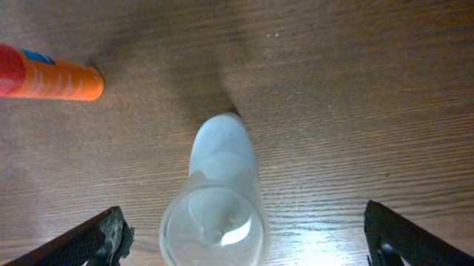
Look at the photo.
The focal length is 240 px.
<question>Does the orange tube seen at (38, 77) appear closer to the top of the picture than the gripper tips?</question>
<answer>Yes.</answer>
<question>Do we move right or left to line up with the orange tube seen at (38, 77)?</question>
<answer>In this image, the orange tube seen at (38, 77) sits on the gripper's left.</answer>
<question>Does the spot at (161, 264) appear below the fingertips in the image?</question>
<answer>Yes.</answer>
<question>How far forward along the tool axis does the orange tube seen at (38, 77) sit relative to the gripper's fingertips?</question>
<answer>The approach-axis offset between the TCP and the orange tube seen at (38, 77) is 2.4 in.</answer>
